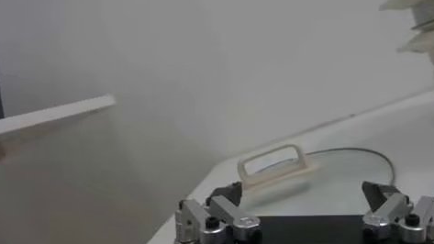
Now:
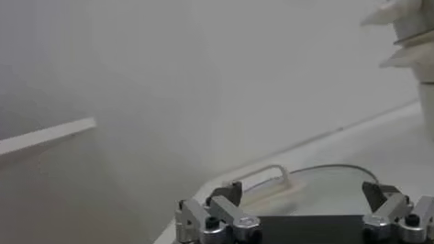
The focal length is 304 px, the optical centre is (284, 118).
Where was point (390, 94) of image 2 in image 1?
[404, 82]
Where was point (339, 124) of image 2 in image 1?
[352, 110]
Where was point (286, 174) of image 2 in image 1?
[302, 155]
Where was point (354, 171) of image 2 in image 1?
[368, 154]
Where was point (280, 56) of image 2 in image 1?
[295, 40]
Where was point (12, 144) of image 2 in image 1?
[40, 118]
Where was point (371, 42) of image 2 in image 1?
[387, 28]
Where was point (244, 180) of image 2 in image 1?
[258, 159]
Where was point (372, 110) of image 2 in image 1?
[386, 97]
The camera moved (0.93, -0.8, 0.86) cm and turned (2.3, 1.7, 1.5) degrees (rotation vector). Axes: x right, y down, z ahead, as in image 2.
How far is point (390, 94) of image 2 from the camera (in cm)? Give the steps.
In image 1: (404, 82)
Lens distortion: small
Corrected for the turn = (404, 82) rotated by (-2.3, -1.7, -1.5) degrees = (392, 92)
Disparity in x = 392 - 390 = 2 px, too small to triangulate
Depth ≈ 69.9 cm
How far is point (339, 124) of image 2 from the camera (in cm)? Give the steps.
In image 1: (352, 110)
Lens distortion: small
Corrected for the turn = (352, 110) rotated by (-2.3, -1.7, -1.5) degrees = (342, 121)
Disparity in x = 342 - 339 = 3 px, too small to triangulate
Depth ≈ 71.2 cm
